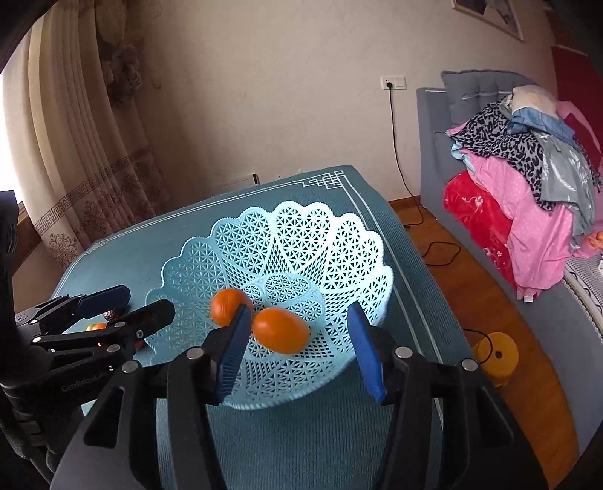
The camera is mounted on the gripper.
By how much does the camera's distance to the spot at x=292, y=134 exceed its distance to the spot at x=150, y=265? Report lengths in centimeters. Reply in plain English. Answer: Close to 91.2 cm.
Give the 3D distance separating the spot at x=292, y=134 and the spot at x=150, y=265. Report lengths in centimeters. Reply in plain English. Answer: 116.7 cm or so.
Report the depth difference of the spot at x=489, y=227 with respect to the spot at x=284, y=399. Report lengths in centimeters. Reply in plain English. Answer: Estimated 74.7 cm.
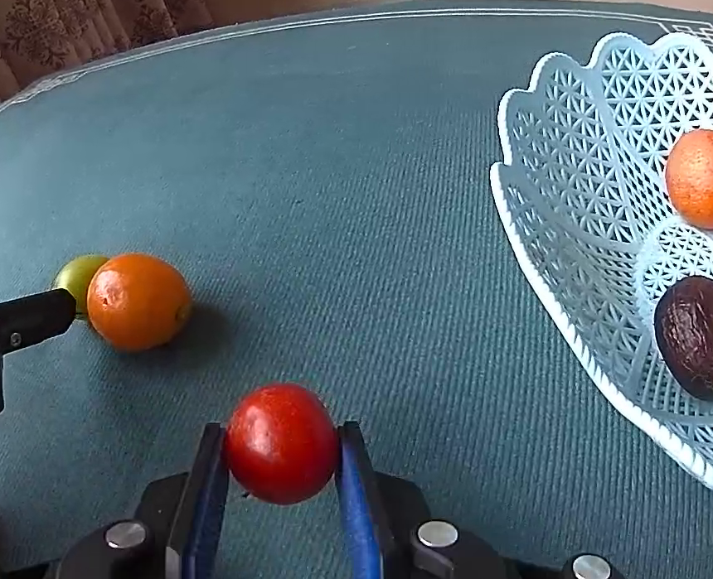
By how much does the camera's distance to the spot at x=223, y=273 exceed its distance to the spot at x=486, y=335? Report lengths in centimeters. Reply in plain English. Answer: Close to 3.8 cm.
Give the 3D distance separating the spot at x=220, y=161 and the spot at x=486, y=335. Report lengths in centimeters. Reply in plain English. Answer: 17.5 cm or so.
